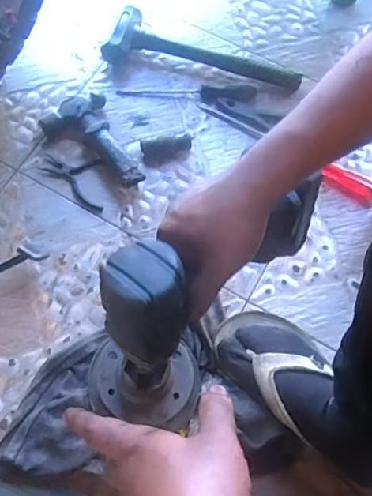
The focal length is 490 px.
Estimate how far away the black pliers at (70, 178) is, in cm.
75.8
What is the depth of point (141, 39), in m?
0.799
